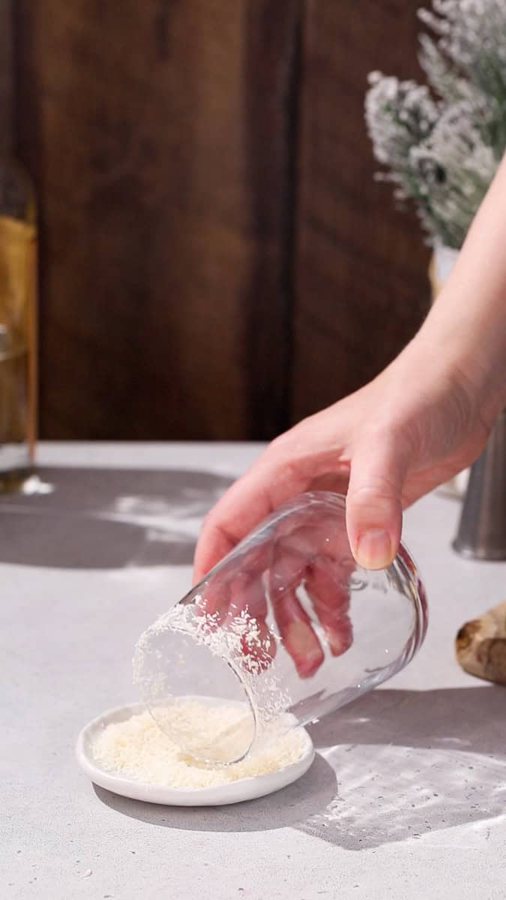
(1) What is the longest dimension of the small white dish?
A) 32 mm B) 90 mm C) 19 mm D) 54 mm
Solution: B
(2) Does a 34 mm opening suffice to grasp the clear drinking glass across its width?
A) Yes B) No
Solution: B
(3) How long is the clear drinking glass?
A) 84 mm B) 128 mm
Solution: B
